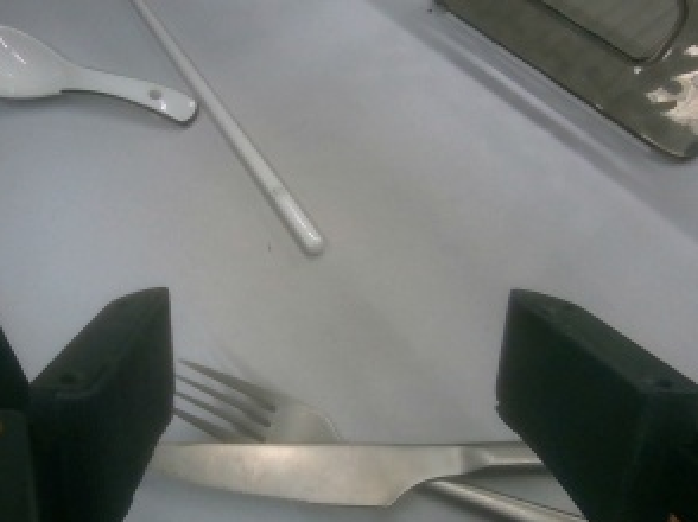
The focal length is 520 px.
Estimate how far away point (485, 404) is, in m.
0.19
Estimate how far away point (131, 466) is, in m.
0.08
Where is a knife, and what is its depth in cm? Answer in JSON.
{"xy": [347, 475], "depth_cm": 17.1}
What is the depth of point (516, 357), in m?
0.09
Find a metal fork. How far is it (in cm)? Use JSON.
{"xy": [267, 418], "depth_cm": 18.5}
